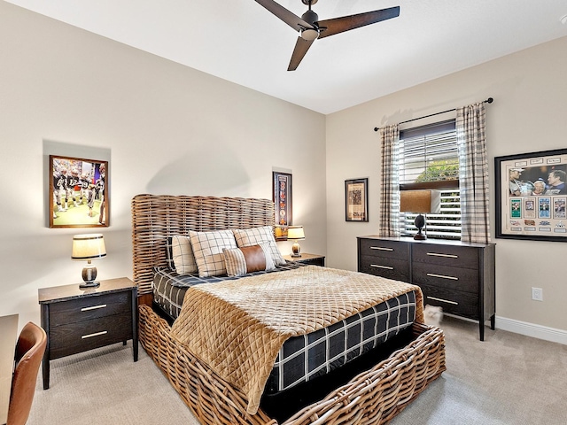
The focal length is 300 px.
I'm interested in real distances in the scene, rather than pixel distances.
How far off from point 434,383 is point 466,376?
30cm

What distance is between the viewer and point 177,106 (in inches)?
133

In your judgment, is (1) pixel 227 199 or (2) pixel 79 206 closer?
(2) pixel 79 206

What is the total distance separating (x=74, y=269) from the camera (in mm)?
2705

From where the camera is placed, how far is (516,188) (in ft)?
10.3

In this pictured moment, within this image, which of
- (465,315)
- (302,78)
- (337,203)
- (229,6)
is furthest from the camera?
(337,203)

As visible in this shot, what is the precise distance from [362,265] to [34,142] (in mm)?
3729

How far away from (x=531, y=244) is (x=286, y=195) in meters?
2.95

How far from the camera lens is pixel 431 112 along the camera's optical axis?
12.5 ft

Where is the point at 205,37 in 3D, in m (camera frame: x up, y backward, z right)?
(1.69, -2.87, -0.76)

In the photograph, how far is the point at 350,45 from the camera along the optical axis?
2992mm

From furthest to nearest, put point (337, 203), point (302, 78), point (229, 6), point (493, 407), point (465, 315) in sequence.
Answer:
point (337, 203), point (302, 78), point (465, 315), point (229, 6), point (493, 407)

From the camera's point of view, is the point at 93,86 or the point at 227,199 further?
the point at 227,199

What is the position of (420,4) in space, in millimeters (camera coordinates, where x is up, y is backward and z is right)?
(1702, -2432, 1122)

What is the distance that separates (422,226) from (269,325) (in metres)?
2.79

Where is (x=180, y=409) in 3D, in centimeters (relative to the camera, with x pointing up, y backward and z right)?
(-127, -192, -67)

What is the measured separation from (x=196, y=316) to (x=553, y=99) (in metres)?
3.83

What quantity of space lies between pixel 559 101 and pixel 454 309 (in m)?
2.29

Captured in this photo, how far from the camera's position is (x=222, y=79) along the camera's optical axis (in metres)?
3.76

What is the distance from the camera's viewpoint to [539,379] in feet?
7.32

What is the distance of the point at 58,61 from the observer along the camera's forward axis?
2.65m

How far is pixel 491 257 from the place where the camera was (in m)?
3.15

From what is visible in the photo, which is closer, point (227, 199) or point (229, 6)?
point (229, 6)
